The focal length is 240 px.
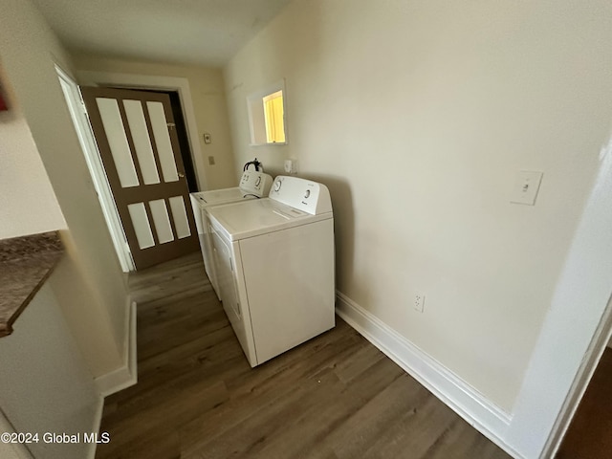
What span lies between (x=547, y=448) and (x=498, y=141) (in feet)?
3.97

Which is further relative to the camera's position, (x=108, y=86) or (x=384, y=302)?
(x=108, y=86)

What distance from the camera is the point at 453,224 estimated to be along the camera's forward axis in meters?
1.08

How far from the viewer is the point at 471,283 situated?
1.07m

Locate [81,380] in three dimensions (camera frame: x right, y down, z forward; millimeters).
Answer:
(-1106, 743, 1203)

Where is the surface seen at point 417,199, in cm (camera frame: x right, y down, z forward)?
(55, -15, 121)

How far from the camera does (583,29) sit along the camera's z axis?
26.4 inches

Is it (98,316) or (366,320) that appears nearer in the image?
(98,316)

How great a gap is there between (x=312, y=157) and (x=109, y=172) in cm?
217

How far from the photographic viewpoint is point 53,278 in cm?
117

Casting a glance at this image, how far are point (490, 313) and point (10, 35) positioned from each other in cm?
231

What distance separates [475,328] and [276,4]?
2.30 m

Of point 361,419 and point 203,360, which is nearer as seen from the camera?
point 361,419

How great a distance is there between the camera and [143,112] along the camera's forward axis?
102 inches

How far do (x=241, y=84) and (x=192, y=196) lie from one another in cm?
134

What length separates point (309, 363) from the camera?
60.4 inches

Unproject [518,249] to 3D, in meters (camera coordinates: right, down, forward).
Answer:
(0.79, 0.07, 0.90)

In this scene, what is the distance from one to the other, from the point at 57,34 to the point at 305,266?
104 inches

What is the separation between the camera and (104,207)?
2586mm

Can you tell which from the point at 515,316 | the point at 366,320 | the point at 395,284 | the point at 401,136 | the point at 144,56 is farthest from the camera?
the point at 144,56

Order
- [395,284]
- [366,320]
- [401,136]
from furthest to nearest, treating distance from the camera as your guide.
[366,320] > [395,284] > [401,136]

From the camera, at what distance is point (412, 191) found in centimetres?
122

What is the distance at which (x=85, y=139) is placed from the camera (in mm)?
2352
